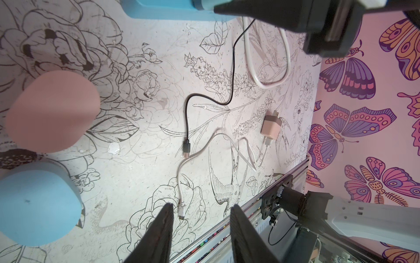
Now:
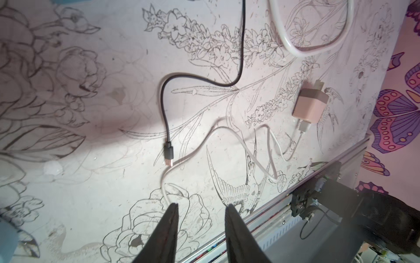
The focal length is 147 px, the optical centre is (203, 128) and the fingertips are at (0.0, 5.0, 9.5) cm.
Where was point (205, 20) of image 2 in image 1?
[215, 65]
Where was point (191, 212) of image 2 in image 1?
[193, 203]
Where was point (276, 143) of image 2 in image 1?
[251, 153]
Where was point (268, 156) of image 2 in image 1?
[246, 162]
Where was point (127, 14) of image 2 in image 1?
[176, 56]
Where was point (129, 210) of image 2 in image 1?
[153, 193]
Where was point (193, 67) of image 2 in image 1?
[206, 91]
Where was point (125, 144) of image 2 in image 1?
[160, 137]
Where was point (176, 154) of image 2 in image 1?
[191, 149]
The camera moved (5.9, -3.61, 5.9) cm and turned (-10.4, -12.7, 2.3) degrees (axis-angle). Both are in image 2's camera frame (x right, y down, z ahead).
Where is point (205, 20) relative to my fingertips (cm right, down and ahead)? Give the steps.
Same point in image 1: (215, 65)
Lens distortion: small
Corrected for the turn = (215, 65) rotated by (10.4, 12.7, -2.3) degrees = (249, 25)
Disparity in x = 249 − 205 = 44 px
Pixels from centre = 249 − 203 = 46 px
Depth = (focal length × move right − pixels from centre × move ahead) ÷ disparity = (147 × 5.9 − 46 × 5.9) ÷ 44 = (867.3 − 271.4) ÷ 44 = 595.9 ÷ 44 = 13.5 cm
Right of the camera ≈ 0.2 cm
Down from the camera ≈ -9.3 cm
From the fingertips = (right, down, depth) − fingertips = (0.2, -9.3, 13.5) − (0.0, 5.0, 9.5) = (0.2, -14.3, 4.0) cm
Between the fingers? no
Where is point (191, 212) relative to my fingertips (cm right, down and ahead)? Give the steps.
Same point in image 1: (193, 203)
Lens distortion: small
Corrected for the turn = (193, 203) rotated by (10.4, 12.7, -2.3) degrees = (228, 172)
Disparity in y = 172 − 212 = -40 px
Pixels from centre = 172 − 128 = 44 px
Depth = (focal length × move down − pixels from centre × move ahead) ÷ disparity = (147 × (-3.61) − 44 × 5.9) ÷ (-40) = (-530.67 − 259.6) ÷ (-40) = -790.27 ÷ (-40) = 19.8 cm
Right of the camera ≈ -1.5 cm
Down from the camera ≈ 10.6 cm
From the fingertips = (right, down, depth) − fingertips = (-1.5, 10.6, 19.8) − (0.0, 5.0, 9.5) = (-1.5, 5.6, 10.3) cm
Between the fingers? no
